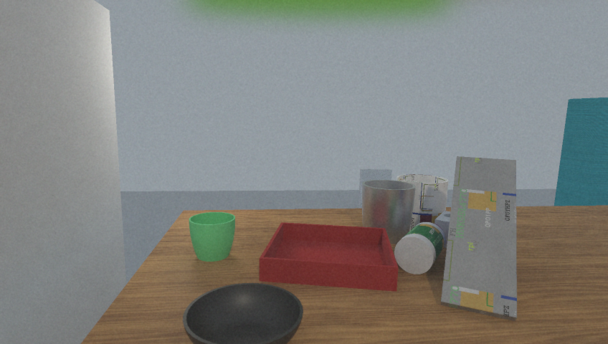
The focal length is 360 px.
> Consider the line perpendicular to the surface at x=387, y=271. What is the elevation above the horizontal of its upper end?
1°
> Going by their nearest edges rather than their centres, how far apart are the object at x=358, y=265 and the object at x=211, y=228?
5.6cm
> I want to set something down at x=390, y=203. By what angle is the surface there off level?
87°
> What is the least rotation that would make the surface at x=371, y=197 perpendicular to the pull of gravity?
87°
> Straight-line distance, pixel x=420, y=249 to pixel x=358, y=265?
9.7cm
